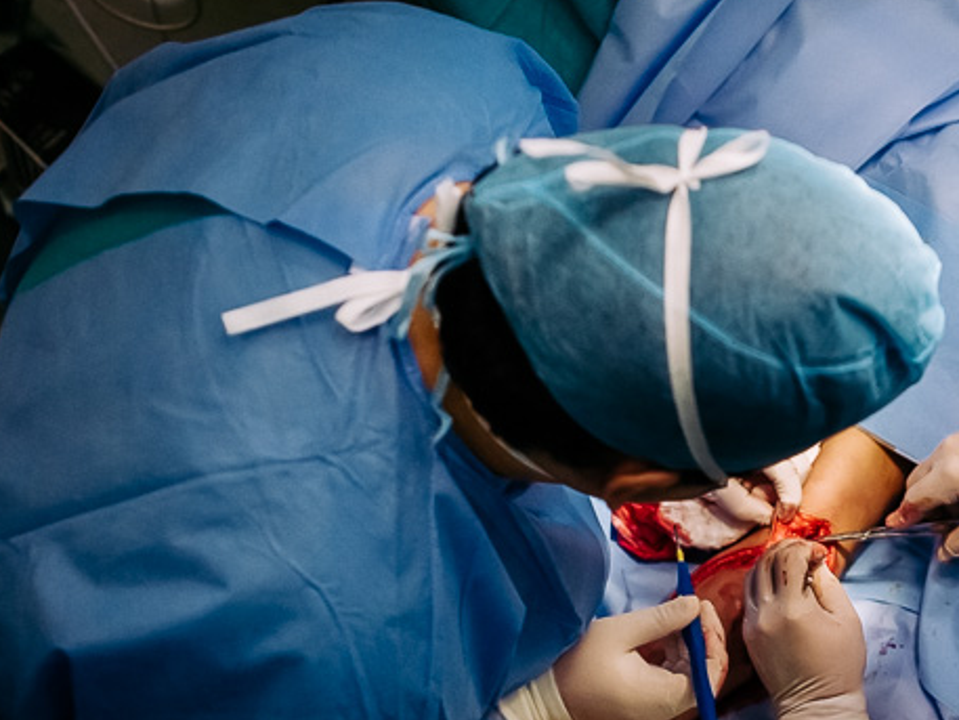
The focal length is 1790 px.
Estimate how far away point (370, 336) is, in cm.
100.6
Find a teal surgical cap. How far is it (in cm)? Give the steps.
Location: (748, 290)
Opposite edges: (471, 227), (932, 345)
Apparent size = sqrt((932 - 471)^2 + (345 - 227)^2) = 476 px
True size ≈ 25.2 cm
Distance from the camera = focal length * true size / apparent size = 1790 * 25.2 / 476 = 94.8 cm
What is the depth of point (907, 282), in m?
0.980
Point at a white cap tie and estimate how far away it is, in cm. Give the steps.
Location: (670, 242)
Opposite edges: (653, 166), (716, 481)
Apparent size = sqrt((716 - 653)^2 + (481 - 166)^2) = 321 px
True size ≈ 16.8 cm
Distance from the camera = focal length * true size / apparent size = 1790 * 16.8 / 321 = 93.7 cm
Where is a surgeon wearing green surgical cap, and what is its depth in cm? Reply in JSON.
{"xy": [374, 448], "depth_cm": 100.0}
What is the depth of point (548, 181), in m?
0.949
